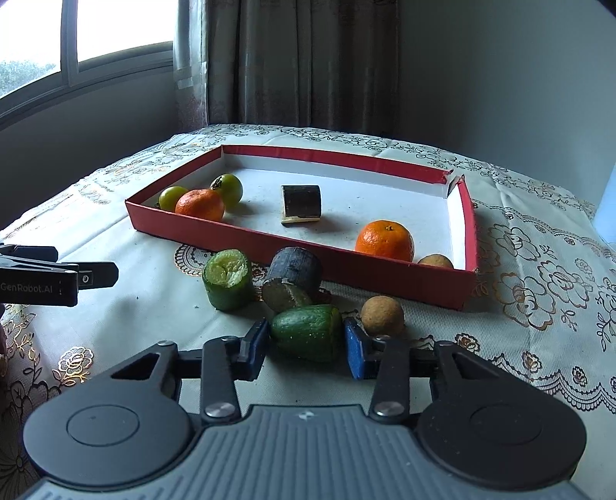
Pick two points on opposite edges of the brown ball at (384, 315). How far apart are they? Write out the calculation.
True size ~ 2.5 cm
Opposite edges: (360, 317), (404, 315)
Size in pixels = sqrt((404 - 360)**2 + (317 - 315)**2) = 44 px
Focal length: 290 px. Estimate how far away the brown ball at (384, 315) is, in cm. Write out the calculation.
Depth = focal length * true size / size in pixels = 290 * 2.5 / 44 = 16.5 cm
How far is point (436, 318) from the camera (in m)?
0.175
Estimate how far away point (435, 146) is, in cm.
106.7
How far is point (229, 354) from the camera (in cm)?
9.0
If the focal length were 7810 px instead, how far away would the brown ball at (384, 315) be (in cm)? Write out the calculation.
Depth = focal length * true size / size in pixels = 7810 * 2.5 / 44 = 443.8 cm
